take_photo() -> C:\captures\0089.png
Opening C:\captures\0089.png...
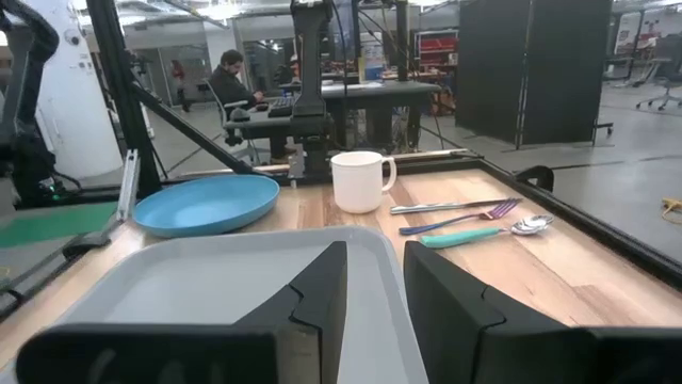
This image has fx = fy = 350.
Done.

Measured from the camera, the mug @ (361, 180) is 573 mm away.
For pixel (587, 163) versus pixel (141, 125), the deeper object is pixel (587, 163).
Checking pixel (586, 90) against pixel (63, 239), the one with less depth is pixel (63, 239).
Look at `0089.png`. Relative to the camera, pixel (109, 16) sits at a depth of 625 mm.
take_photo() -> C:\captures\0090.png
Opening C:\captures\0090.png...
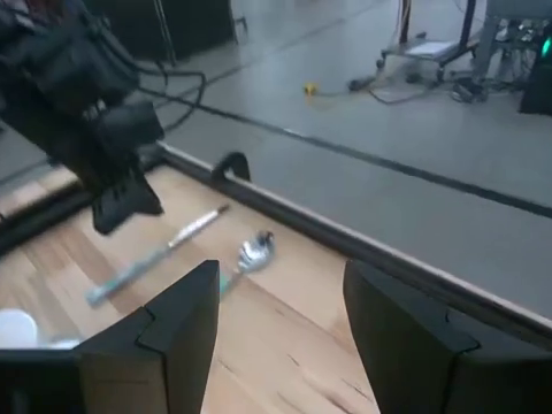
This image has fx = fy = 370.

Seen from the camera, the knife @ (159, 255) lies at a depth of 485 mm.
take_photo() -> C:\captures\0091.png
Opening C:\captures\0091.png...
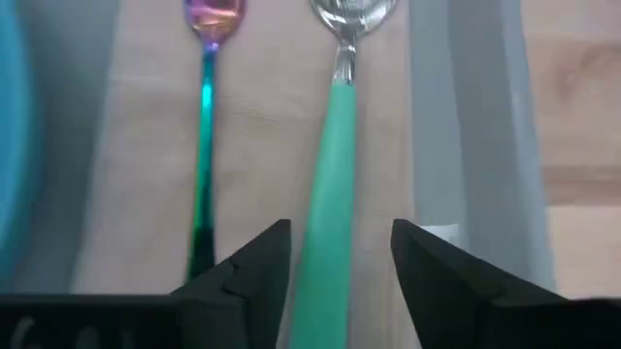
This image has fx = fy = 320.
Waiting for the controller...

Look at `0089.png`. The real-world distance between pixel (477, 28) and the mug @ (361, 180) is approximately 4523 mm.
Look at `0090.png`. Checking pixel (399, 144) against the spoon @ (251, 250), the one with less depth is the spoon @ (251, 250).
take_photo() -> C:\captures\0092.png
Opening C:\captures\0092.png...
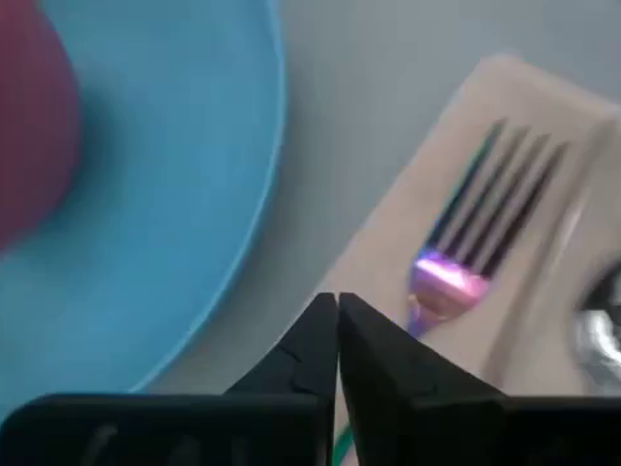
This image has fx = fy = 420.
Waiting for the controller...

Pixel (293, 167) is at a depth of 180 mm.
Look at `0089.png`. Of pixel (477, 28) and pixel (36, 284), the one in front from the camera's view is pixel (36, 284).
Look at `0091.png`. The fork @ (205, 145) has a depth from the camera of 122 mm.
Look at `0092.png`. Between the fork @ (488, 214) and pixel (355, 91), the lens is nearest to the fork @ (488, 214).
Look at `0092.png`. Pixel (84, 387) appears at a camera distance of 169 mm.
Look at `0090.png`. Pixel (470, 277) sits 1490 mm from the camera.
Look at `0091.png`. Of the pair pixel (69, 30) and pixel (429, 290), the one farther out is pixel (69, 30).
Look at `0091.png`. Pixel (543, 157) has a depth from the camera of 150 mm.
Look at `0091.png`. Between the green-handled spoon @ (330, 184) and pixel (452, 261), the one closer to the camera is pixel (452, 261).
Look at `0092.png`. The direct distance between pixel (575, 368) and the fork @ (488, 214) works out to 54 mm.
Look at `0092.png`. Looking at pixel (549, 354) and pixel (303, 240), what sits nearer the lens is pixel (549, 354).
